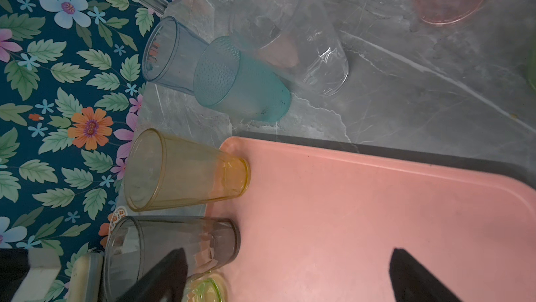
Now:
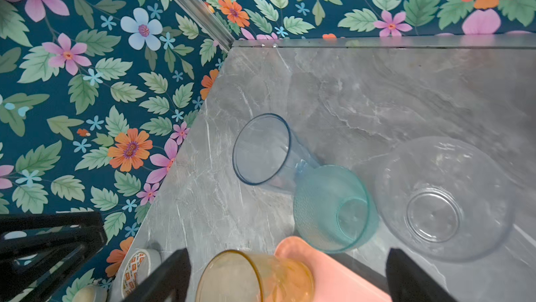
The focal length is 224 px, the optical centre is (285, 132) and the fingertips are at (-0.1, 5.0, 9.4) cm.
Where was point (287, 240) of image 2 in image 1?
[225, 144]
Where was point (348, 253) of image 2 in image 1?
[271, 132]
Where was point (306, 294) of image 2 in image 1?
[242, 181]
